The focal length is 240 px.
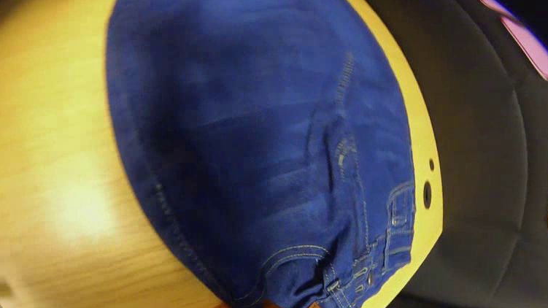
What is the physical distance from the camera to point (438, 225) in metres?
0.398

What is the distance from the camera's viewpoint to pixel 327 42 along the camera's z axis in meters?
0.203

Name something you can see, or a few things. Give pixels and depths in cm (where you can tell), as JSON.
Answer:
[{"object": "jeans", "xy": [258, 133], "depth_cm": 13.8}, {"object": "black cloth wall", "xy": [492, 170]}]

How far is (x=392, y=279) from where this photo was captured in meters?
0.239

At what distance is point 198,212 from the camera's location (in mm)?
107

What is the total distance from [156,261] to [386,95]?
0.295 meters

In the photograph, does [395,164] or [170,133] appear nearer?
[170,133]

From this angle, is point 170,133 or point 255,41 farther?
point 255,41

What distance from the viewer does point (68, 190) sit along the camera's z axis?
75mm

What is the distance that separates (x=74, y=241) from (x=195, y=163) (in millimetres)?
76

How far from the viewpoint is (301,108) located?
6.37 inches

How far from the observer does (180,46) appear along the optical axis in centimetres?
11.9

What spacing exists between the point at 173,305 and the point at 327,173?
13.7 cm

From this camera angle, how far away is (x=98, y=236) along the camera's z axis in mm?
79

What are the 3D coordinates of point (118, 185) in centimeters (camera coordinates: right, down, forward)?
(-7.2, 1.3, 9.1)

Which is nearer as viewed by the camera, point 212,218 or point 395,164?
point 212,218

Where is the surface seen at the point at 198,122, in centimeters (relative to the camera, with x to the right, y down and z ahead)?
(-3.9, -2.0, 11.8)

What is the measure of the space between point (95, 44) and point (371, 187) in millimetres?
247
